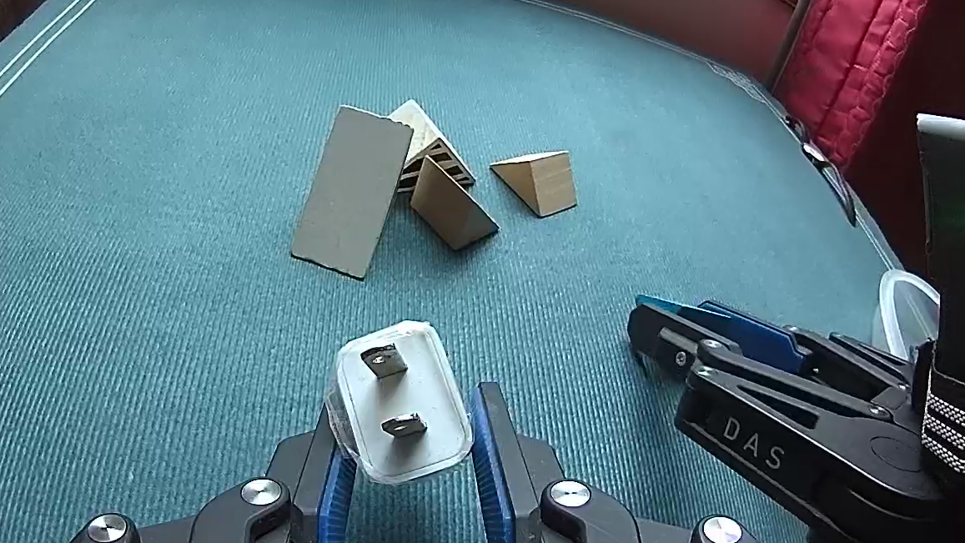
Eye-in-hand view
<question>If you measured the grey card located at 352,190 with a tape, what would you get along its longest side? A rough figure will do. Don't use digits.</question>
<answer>Two inches.</answer>
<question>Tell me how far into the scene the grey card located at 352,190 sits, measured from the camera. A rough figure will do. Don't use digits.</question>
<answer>Seven inches.</answer>
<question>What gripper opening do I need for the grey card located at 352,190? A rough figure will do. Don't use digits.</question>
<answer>One inch.</answer>
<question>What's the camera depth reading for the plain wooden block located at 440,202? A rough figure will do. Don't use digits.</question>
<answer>Eight inches.</answer>
